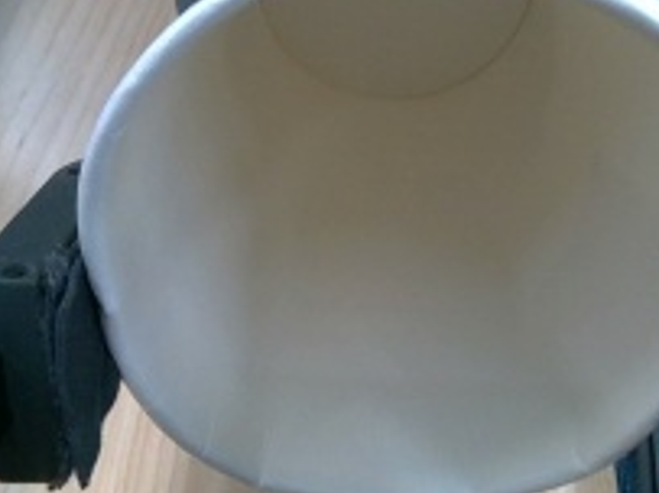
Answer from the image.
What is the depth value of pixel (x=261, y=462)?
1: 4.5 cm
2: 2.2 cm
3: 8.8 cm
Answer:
3: 8.8 cm
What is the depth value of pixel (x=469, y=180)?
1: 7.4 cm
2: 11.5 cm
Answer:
2: 11.5 cm
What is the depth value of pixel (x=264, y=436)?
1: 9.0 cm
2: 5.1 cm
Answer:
1: 9.0 cm
